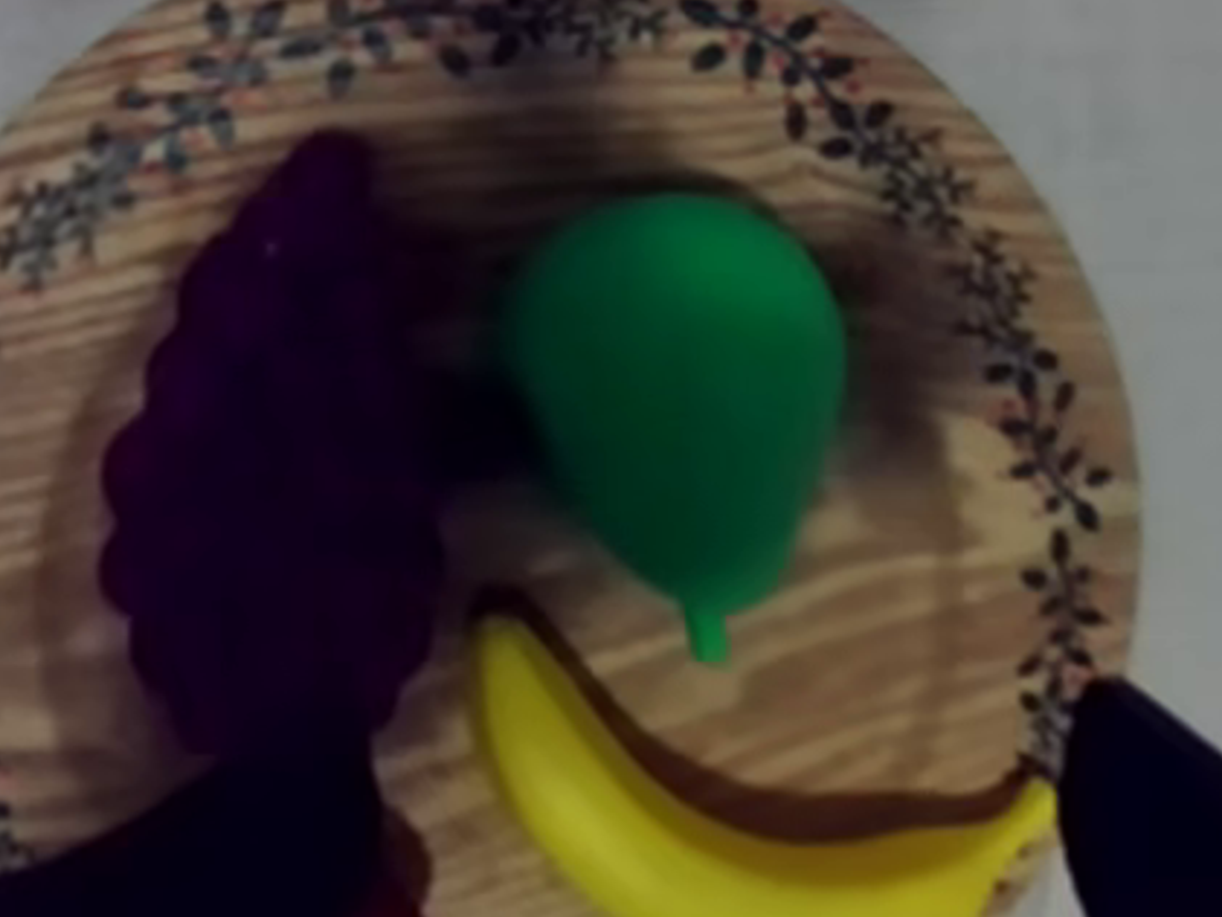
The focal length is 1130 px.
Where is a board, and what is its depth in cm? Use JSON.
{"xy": [1005, 297], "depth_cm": 24.7}
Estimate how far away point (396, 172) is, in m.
0.21
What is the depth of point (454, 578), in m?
0.23
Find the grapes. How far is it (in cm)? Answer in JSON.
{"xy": [265, 500], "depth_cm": 17.7}
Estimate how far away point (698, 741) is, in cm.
26.0
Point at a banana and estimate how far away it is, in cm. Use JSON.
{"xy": [744, 845], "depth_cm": 24.0}
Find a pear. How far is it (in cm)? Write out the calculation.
Location: (680, 399)
Edges: (567, 227), (802, 519)
Span in pixels = sqrt((802 - 567)**2 + (519 - 227)**2) = 375 px
Physical span ~ 7.0 cm
Depth = focal length * physical span / span in pixels = 1130 * 7.0 / 375 = 21.1 cm
